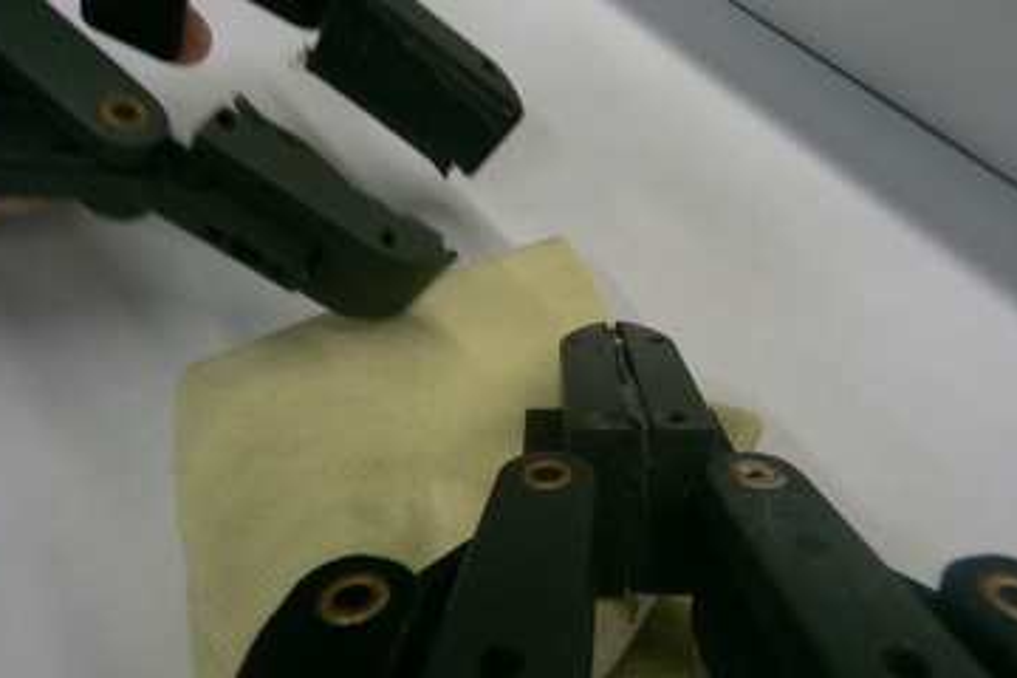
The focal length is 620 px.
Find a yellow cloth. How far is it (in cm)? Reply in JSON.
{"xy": [348, 422], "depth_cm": 10.4}
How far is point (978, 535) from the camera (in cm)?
10.9
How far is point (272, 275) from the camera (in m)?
0.100
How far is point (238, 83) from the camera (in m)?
0.186
